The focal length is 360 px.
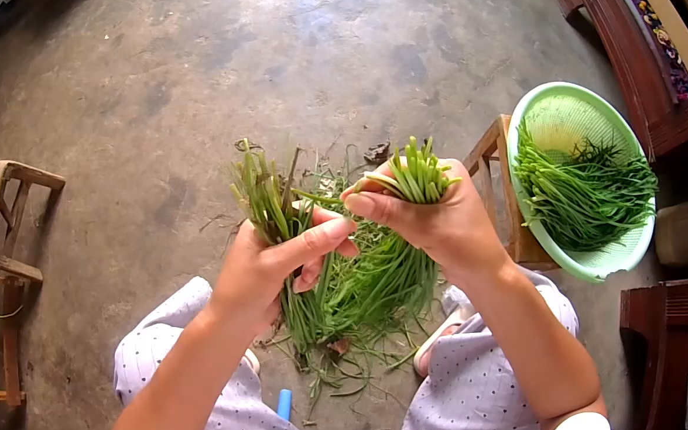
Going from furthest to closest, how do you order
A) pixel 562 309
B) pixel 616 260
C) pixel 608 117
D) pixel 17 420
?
pixel 17 420 > pixel 608 117 > pixel 616 260 > pixel 562 309

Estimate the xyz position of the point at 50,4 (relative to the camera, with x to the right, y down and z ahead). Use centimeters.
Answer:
(-124.2, -98.3, 98.9)

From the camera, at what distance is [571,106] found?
1.801 ft

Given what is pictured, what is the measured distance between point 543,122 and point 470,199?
1.537 feet

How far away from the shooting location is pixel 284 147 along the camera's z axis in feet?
2.874

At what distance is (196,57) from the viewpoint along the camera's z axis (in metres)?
0.948

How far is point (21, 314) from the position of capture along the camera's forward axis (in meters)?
0.740

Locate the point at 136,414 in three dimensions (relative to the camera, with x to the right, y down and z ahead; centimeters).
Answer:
(-17.7, 17.6, 24.2)

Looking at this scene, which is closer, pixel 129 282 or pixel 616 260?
pixel 616 260

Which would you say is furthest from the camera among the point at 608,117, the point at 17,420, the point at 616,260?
the point at 17,420

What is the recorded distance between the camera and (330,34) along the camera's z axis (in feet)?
3.170

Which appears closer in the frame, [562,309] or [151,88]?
[562,309]

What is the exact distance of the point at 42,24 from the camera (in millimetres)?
992

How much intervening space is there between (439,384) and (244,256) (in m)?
0.409

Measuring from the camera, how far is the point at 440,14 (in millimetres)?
1004

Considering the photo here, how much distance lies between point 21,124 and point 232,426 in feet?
4.271

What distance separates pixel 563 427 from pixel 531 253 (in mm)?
337

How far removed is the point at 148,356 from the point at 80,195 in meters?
0.793

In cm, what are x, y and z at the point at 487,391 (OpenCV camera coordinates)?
(17.9, 20.5, 37.1)

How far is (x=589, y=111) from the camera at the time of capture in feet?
1.782

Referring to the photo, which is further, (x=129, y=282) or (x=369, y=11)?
(x=369, y=11)

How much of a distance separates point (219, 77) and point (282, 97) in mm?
201

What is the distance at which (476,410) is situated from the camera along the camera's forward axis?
1.217 ft
